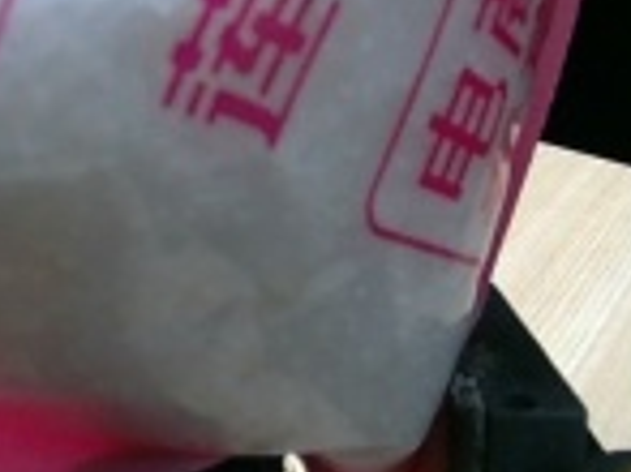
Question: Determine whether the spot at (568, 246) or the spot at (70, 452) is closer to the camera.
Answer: the spot at (70, 452)

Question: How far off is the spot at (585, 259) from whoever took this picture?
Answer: 28.1cm

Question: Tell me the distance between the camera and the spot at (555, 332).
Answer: 24.7cm

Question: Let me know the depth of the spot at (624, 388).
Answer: 22.9cm

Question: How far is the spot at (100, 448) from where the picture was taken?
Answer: 6.5cm

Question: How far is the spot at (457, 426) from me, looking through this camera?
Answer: 7.8cm

